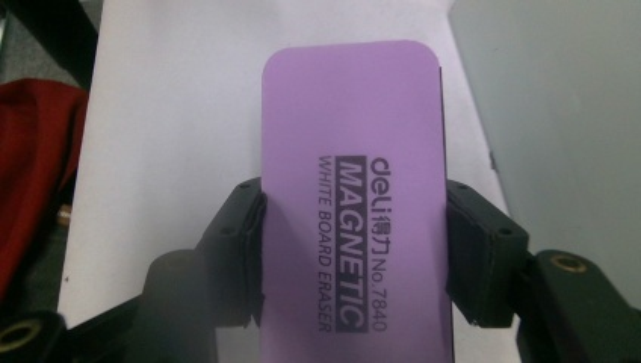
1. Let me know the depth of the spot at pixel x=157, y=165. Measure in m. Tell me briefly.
0.154 metres.
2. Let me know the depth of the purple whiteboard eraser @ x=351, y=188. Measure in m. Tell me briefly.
0.085 metres.
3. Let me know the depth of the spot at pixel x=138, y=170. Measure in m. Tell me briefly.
0.154 metres.
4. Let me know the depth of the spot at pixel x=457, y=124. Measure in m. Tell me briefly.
0.154 metres.
